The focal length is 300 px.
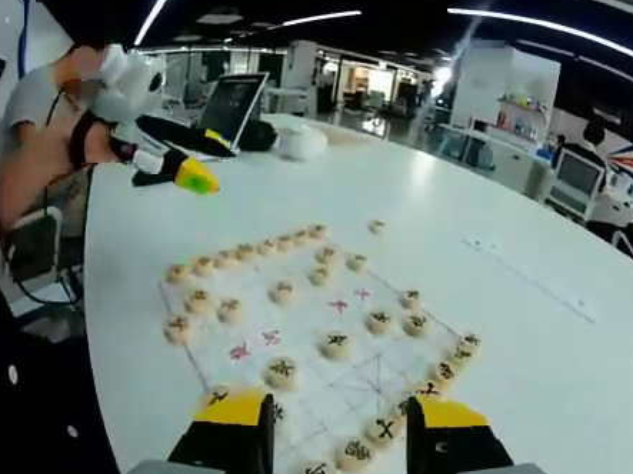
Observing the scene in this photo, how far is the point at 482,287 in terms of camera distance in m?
0.38

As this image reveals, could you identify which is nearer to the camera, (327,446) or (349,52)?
(327,446)

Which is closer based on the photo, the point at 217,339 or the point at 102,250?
the point at 217,339

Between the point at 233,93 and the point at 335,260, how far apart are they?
2.434ft

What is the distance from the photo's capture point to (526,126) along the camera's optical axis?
9.573 ft

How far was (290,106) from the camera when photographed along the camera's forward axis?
568.4 centimetres

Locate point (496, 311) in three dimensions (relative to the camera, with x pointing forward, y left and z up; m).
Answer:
(0.336, -0.235, -0.096)

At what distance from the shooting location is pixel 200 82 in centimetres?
542.5

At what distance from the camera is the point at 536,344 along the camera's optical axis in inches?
11.10

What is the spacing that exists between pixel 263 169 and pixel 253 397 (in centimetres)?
69.6

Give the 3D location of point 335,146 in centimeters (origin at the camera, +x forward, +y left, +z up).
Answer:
(105.6, -6.4, 32.9)

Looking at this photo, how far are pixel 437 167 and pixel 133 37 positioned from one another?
6.72m

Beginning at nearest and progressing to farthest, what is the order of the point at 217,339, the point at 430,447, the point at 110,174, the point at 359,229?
the point at 430,447 → the point at 217,339 → the point at 359,229 → the point at 110,174

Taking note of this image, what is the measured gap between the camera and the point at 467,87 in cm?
432.5

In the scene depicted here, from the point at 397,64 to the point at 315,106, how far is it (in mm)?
1884

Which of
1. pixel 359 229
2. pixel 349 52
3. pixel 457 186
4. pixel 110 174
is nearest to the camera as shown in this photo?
pixel 359 229

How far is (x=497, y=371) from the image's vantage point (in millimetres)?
250

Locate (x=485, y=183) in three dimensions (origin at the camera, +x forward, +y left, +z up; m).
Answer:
(0.909, -0.572, 0.193)

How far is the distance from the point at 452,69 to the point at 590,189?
389.0 centimetres

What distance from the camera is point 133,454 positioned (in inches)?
5.97

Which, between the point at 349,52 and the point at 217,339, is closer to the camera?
the point at 217,339

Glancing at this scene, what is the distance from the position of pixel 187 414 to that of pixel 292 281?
0.20 metres

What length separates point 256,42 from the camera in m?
5.34
